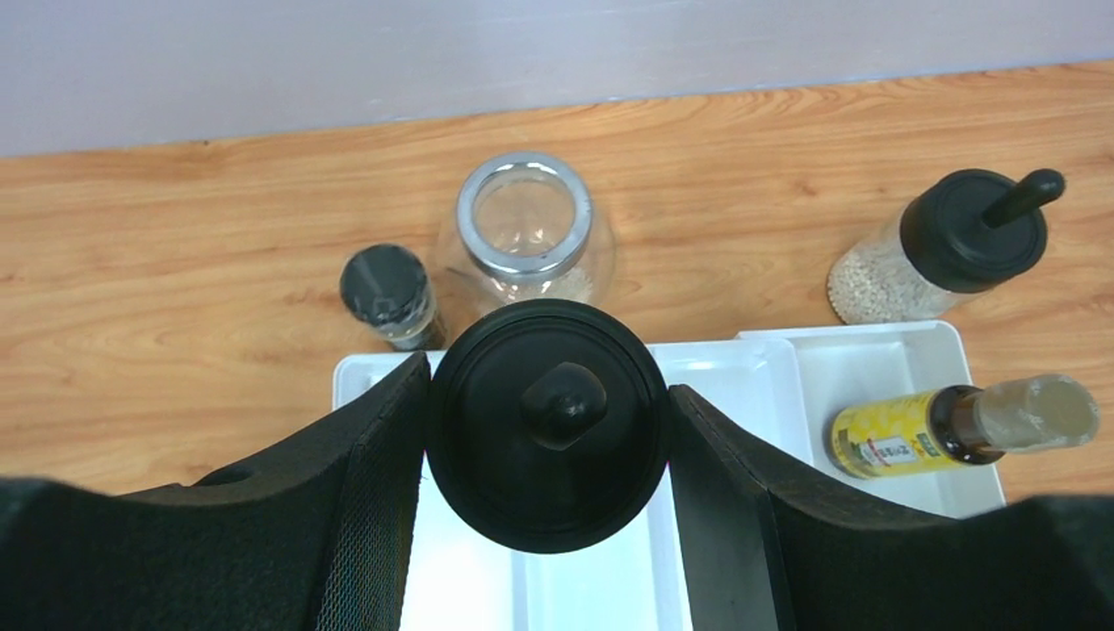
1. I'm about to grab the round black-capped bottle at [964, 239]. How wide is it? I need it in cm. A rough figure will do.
About 6 cm
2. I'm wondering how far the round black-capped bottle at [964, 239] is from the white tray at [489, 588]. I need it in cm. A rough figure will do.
About 31 cm
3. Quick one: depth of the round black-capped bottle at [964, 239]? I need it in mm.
About 281 mm
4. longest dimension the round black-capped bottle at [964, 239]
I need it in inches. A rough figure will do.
About 6 in
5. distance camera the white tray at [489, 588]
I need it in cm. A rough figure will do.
About 32 cm
